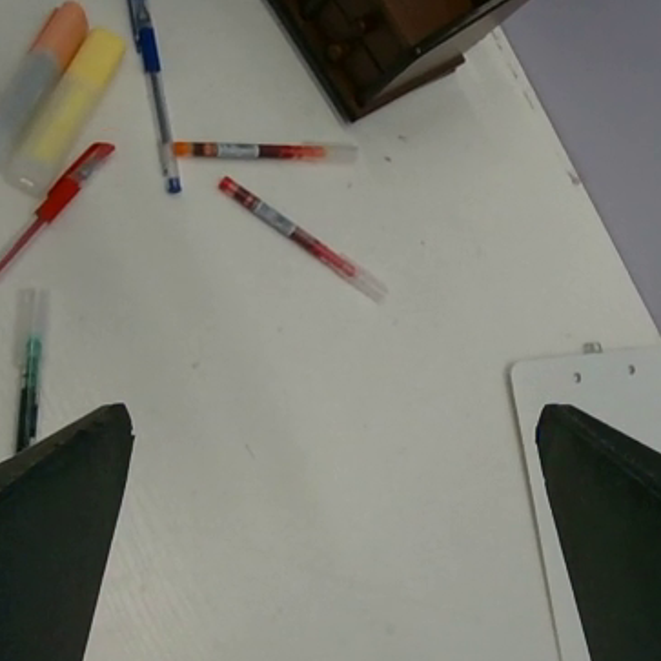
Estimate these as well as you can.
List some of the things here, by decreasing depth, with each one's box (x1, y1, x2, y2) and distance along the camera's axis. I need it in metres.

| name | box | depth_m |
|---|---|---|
| red pen | [173, 142, 359, 162] | 0.516 |
| red pen | [219, 177, 386, 302] | 0.512 |
| yellow highlighter | [5, 29, 126, 195] | 0.411 |
| green pen | [15, 290, 49, 452] | 0.397 |

